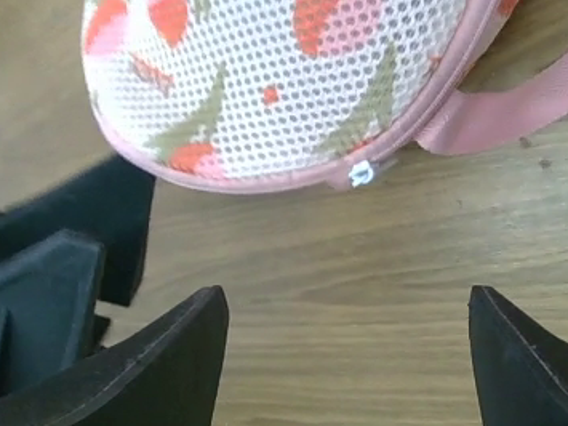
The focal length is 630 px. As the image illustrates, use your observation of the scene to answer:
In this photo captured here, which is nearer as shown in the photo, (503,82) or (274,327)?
(503,82)

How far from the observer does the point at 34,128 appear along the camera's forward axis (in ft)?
1.564

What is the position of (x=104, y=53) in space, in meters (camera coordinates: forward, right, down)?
(0.231, -0.062, -0.056)

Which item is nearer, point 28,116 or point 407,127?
point 407,127

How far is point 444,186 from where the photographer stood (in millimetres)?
251

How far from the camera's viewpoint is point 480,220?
0.802 feet

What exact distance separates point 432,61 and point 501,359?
89 millimetres

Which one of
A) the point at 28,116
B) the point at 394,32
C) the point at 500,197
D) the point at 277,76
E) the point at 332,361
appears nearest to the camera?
the point at 394,32

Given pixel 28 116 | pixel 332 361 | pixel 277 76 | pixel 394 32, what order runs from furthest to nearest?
pixel 28 116 → pixel 332 361 → pixel 277 76 → pixel 394 32

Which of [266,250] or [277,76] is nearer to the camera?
[277,76]

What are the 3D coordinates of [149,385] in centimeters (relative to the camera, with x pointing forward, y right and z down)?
(10.1, -2.1, 2.7)

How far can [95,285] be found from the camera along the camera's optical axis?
0.192m

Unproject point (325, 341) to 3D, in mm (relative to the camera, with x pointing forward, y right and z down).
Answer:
(342, 23, 70)

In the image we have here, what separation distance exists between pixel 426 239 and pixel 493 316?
0.151m

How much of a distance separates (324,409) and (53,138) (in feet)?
0.871

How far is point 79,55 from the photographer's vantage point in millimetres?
399

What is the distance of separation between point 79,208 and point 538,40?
7.17 inches

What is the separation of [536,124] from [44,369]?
7.12 inches

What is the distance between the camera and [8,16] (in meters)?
0.440

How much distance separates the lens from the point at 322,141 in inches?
7.39

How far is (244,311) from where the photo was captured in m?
0.384

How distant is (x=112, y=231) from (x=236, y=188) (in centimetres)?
7.7

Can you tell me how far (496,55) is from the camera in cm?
21.5
